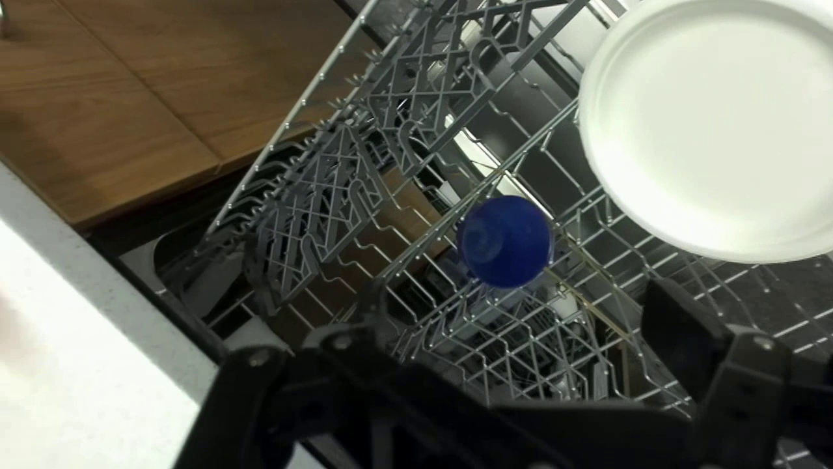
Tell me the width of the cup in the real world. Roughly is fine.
Something like 3 in.

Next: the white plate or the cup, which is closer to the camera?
The white plate, by the look of it.

